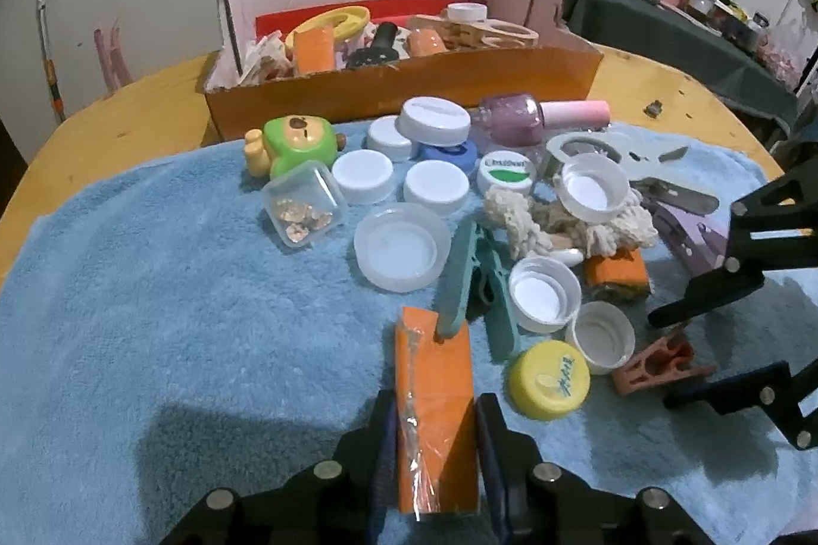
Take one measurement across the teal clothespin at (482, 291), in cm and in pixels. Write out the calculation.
Physical size ~ 2.6 cm
Edges: (439, 291), (508, 291)
Size in the image = 508 - 439 = 69 px
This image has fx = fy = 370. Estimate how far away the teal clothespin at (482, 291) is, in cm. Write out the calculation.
Depth = focal length * physical size / size in the image = 370 * 2.6 / 69 = 13.9 cm
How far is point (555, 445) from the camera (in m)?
0.13
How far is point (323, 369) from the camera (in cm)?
13.2
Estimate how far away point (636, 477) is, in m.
0.12
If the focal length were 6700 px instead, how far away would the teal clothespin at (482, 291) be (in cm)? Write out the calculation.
Depth = focal length * physical size / size in the image = 6700 * 2.6 / 69 = 252.5 cm
